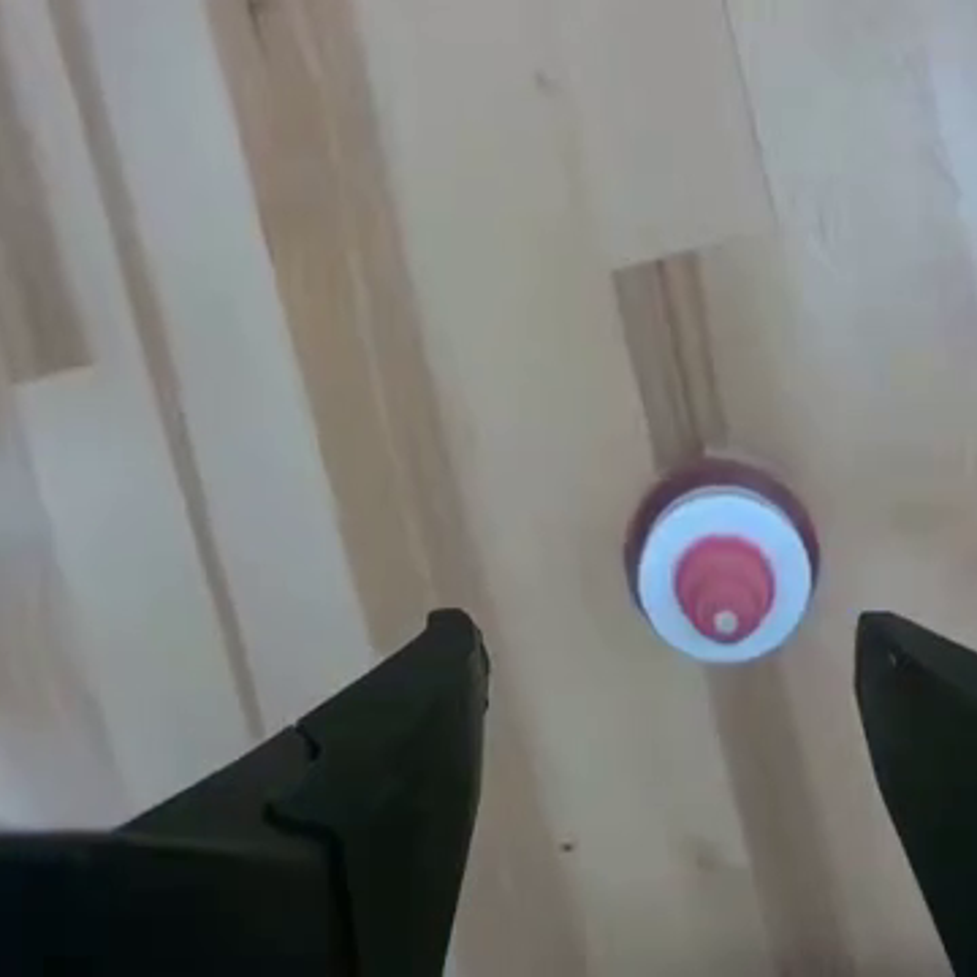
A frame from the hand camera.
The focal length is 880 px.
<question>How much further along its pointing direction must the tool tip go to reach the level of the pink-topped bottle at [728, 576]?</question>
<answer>28 millimetres</answer>
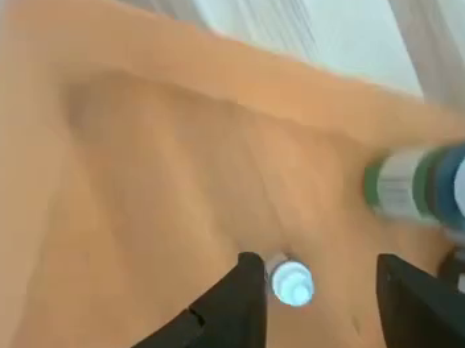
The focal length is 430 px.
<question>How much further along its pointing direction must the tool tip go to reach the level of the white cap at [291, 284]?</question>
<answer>59 millimetres</answer>
